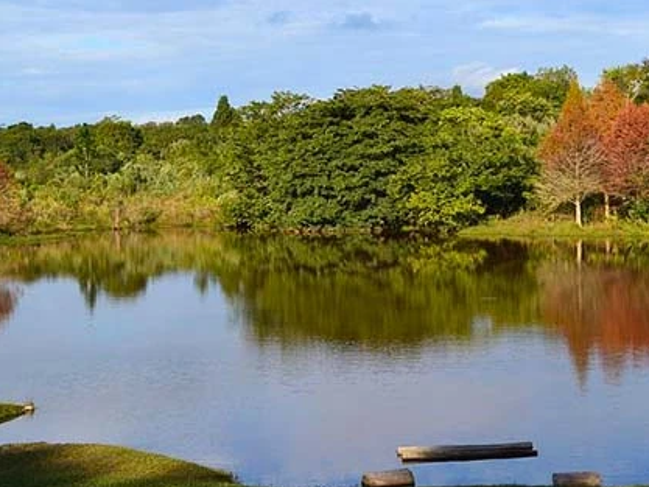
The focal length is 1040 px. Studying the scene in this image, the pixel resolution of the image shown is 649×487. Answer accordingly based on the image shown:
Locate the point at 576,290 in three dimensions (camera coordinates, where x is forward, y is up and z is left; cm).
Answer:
(3258, -147, -793)

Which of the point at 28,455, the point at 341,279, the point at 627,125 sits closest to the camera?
the point at 28,455

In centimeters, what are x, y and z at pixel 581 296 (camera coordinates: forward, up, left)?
(3128, -160, -775)

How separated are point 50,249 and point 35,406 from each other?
117ft

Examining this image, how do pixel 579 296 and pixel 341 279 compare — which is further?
pixel 341 279

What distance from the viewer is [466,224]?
5556cm

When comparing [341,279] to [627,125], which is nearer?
[341,279]

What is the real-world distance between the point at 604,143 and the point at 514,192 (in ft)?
22.2

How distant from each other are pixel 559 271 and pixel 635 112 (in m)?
17.2

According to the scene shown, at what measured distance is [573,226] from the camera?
5137 centimetres

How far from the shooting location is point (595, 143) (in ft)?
166

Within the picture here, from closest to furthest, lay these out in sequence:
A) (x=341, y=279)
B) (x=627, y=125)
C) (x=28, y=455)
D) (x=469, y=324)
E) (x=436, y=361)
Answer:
(x=28, y=455) < (x=436, y=361) < (x=469, y=324) < (x=341, y=279) < (x=627, y=125)

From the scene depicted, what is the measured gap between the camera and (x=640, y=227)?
49.7 meters

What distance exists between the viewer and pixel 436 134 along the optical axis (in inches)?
2218

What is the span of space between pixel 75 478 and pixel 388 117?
149 ft

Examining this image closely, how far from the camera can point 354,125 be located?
184 ft

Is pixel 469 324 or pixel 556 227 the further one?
pixel 556 227

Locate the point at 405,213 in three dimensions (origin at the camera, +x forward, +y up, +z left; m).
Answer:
(55.96, 1.59, -4.35)

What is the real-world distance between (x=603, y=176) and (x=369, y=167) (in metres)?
12.3

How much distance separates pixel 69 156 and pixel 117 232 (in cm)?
1804

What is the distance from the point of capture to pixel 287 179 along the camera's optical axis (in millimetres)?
58559

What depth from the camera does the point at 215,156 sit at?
248 ft

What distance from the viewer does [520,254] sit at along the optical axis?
43.8m
